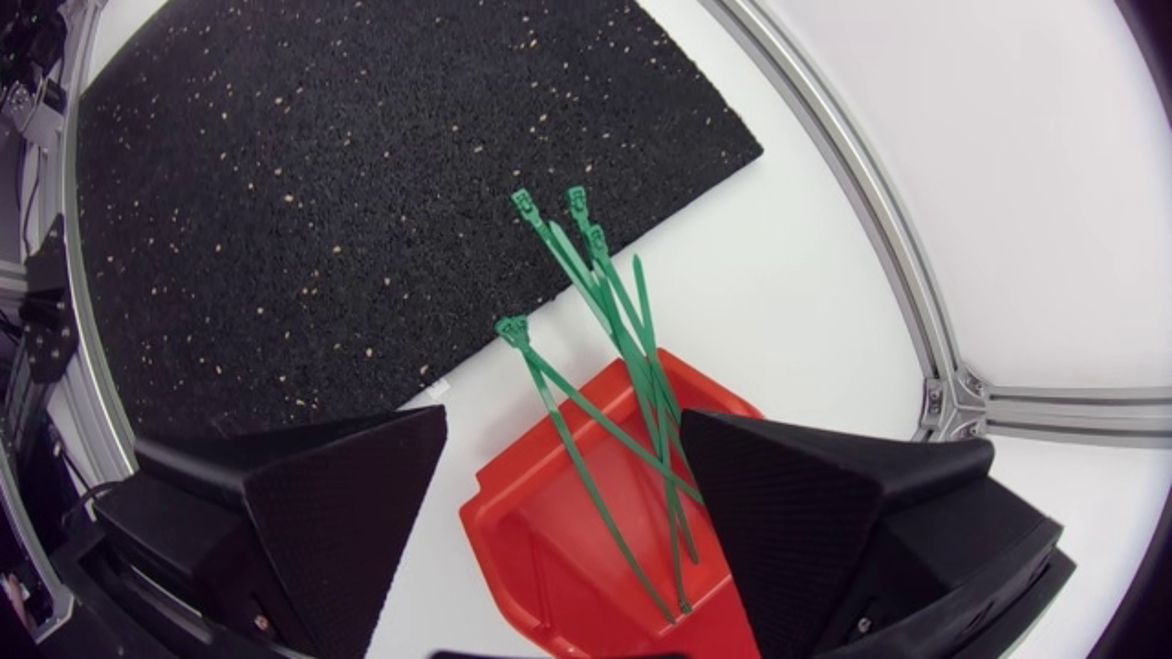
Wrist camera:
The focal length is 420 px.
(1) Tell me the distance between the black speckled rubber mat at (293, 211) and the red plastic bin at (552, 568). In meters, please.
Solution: 0.296 metres.
